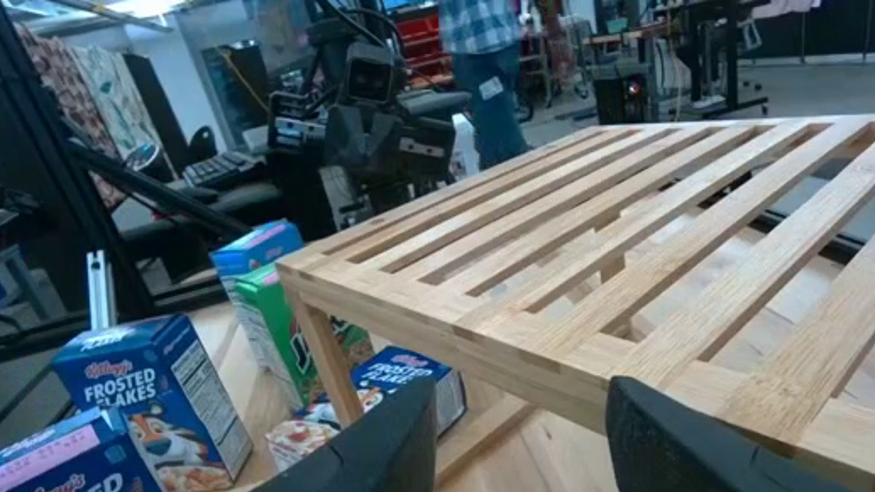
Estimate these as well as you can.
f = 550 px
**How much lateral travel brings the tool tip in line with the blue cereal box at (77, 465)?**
left: 18.6cm

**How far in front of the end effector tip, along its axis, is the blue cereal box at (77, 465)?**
10.6cm

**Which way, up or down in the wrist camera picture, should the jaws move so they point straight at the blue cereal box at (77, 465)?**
down

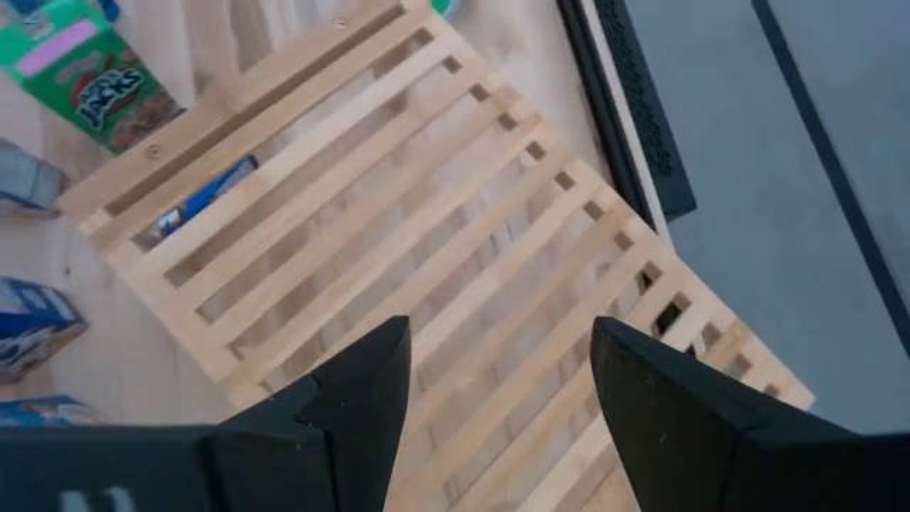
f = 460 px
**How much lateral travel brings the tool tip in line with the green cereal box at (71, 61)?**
left: 28.3cm

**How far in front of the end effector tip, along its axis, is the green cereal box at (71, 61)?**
25.2cm

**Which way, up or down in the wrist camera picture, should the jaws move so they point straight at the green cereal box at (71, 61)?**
up

